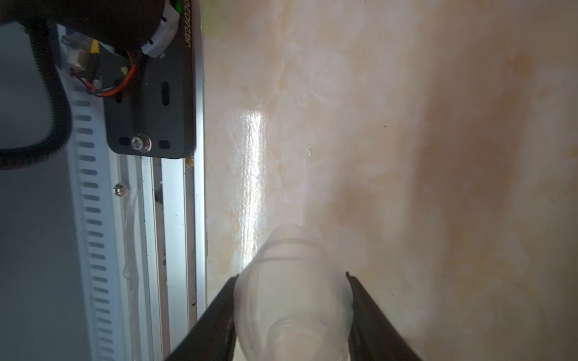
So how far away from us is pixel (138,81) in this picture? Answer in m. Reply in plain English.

The range from the camera to pixel (138,81) is 0.147 m.

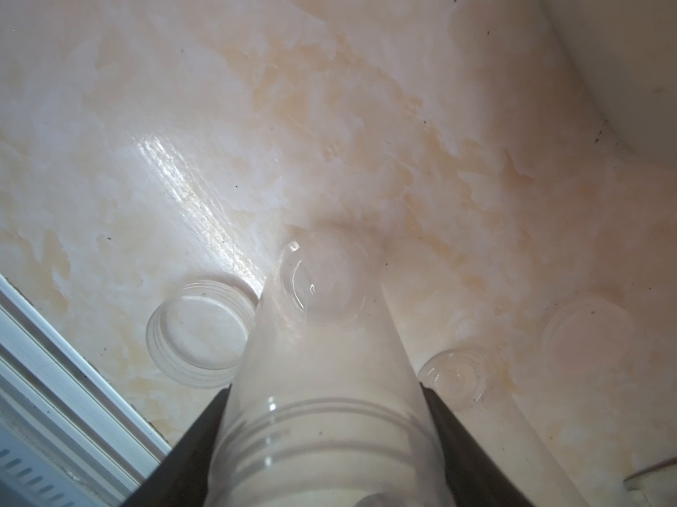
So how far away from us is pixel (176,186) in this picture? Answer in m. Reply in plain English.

The range from the camera to pixel (176,186) is 0.158 m.

